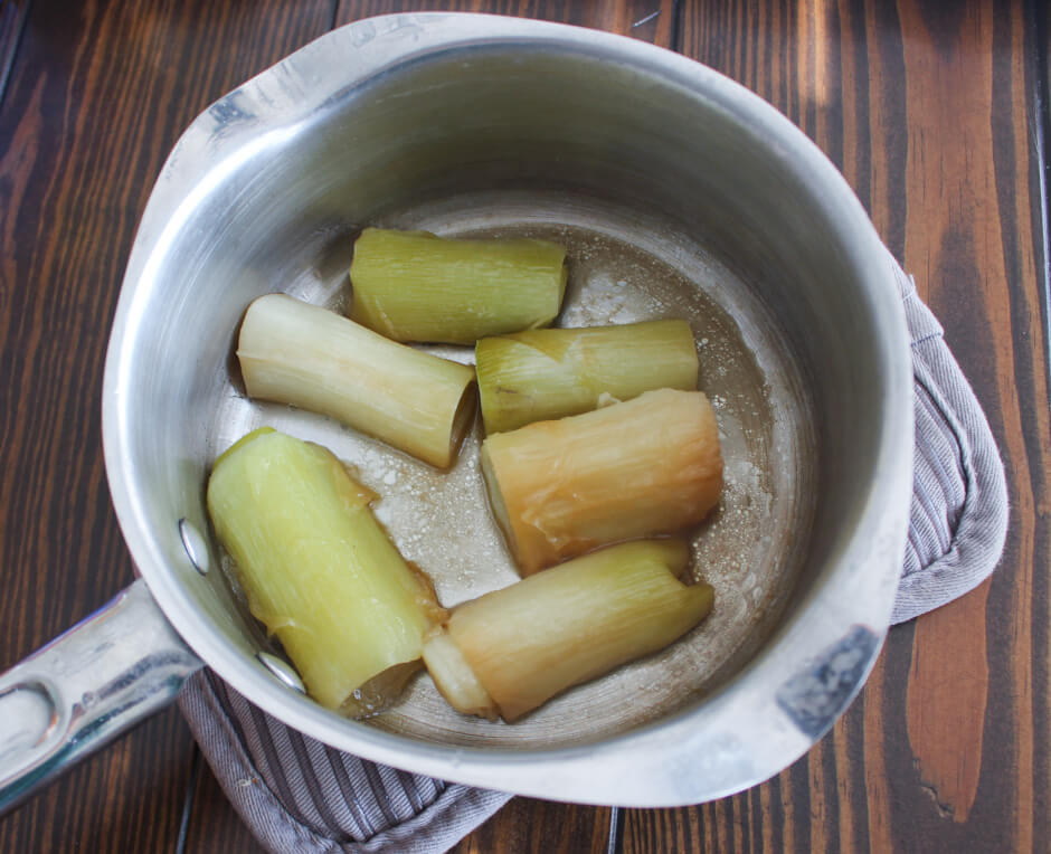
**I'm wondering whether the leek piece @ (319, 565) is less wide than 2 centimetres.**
no

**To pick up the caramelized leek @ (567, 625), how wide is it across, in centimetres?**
3.1 centimetres

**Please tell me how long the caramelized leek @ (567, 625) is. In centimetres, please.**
7.7 centimetres

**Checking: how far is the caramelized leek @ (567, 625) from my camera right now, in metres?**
0.304 metres

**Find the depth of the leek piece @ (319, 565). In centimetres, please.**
30.6 centimetres

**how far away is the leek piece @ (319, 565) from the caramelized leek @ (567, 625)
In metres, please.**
0.068 metres

